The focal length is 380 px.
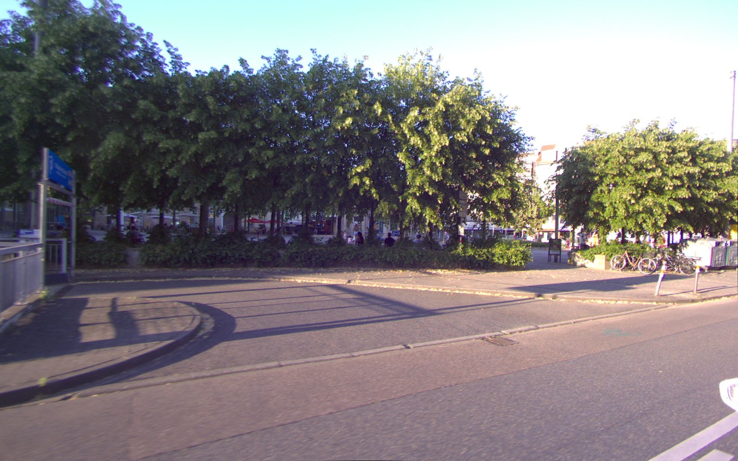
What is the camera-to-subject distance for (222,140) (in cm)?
1252

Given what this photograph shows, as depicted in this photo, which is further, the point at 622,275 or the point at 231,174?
the point at 622,275

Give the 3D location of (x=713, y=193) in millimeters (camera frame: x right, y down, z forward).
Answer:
(17122, -1933, 18991)

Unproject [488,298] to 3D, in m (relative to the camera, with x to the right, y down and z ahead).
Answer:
(2.80, 1.50, 9.10)

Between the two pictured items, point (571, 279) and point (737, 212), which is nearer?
point (571, 279)

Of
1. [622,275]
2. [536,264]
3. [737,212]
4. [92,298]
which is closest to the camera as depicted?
[92,298]

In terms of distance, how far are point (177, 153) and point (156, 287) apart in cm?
434

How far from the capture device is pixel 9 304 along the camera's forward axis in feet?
18.9

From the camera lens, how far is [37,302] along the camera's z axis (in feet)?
21.8

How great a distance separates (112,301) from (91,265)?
6720 mm

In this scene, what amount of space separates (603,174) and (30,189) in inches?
867

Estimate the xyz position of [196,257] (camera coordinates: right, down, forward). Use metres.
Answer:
(-5.85, 0.78, 12.66)

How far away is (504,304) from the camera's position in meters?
8.49

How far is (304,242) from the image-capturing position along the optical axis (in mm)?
14072

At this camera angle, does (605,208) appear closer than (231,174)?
No

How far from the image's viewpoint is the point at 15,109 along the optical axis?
1000 cm

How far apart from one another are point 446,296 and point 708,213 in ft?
68.0

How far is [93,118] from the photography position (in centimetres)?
1175

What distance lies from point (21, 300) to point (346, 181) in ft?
29.7

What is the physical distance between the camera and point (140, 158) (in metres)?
11.7

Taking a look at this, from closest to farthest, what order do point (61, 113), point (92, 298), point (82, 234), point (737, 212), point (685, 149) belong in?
point (92, 298) < point (61, 113) < point (82, 234) < point (685, 149) < point (737, 212)

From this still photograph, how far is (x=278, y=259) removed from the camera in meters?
13.7

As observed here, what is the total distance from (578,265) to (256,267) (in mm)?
13919
